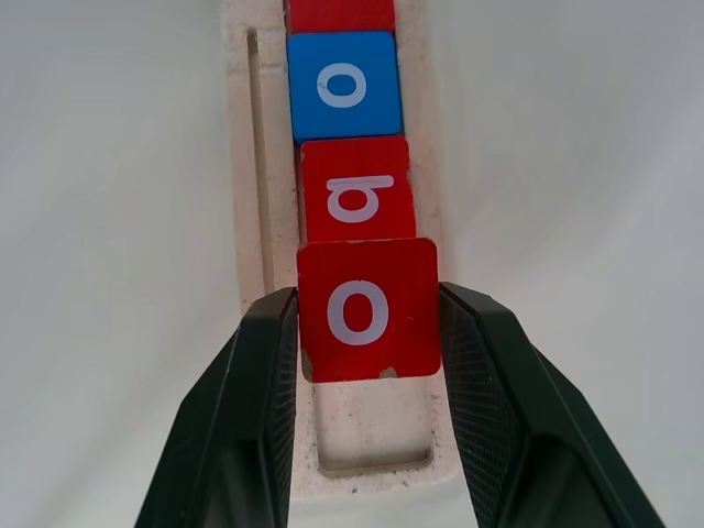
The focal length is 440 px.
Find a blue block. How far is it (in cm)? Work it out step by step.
Location: (345, 70)
Endpoints: (291, 89), (397, 81)
Apparent size = √((397 − 291)² + (89 − 81)²) = 106 px
True size ≈ 2.9 cm
Distance = focal length × true size ÷ apparent size = 440 × 2.9 ÷ 106 = 12.0 cm
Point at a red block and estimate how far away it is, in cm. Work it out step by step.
Location: (367, 294)
Endpoints: (365, 241), (372, 378)
Apparent size = √((372 − 365)² + (378 − 241)²) = 137 px
True size ≈ 3.0 cm
Distance = focal length × true size ÷ apparent size = 440 × 3.0 ÷ 137 = 9.6 cm
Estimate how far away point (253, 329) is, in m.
0.07
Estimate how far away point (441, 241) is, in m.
0.13
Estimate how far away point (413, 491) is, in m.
0.12
